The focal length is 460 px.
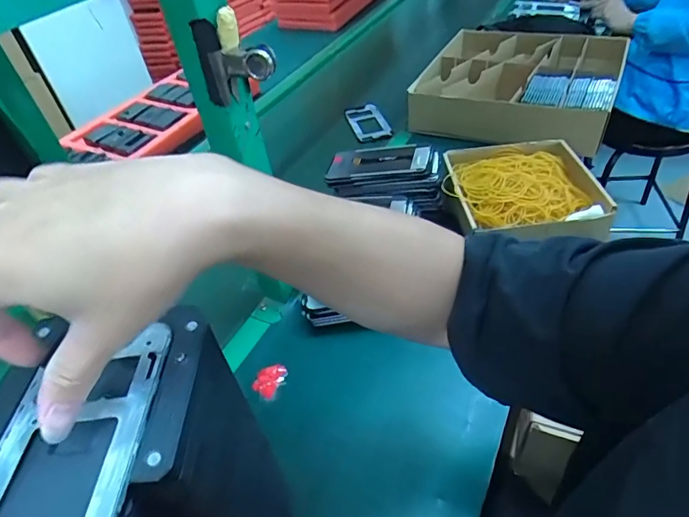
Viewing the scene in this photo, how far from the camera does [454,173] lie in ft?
2.28

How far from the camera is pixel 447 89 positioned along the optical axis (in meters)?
0.87

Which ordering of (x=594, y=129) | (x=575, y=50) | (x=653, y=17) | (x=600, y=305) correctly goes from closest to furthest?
(x=600, y=305), (x=594, y=129), (x=575, y=50), (x=653, y=17)

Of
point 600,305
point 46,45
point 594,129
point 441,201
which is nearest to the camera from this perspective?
point 600,305

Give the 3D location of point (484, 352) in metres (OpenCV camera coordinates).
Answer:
(0.098, 0.066, 0.318)

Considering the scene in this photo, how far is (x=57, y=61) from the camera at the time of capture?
1613 mm

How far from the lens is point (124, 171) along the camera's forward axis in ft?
0.63

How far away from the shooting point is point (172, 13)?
38.5 cm

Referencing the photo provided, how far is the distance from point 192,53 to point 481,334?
13.22 inches

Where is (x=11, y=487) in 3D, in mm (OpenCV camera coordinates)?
(-156, 107, 214)

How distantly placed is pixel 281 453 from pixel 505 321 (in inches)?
12.76

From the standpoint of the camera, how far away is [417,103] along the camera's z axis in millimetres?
891

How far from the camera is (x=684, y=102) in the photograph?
1.27 metres

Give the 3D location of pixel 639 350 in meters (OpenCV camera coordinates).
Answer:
(0.155, 0.048, 0.240)

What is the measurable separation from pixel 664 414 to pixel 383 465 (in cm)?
33.1

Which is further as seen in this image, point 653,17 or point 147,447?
point 653,17

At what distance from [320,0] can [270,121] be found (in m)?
0.47

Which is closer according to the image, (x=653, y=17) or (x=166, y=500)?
(x=166, y=500)

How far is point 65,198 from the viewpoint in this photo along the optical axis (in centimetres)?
18.7

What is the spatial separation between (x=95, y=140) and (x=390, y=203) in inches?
26.15

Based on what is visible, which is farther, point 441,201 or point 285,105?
point 285,105

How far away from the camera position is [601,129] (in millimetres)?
824

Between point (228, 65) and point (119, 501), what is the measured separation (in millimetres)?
345
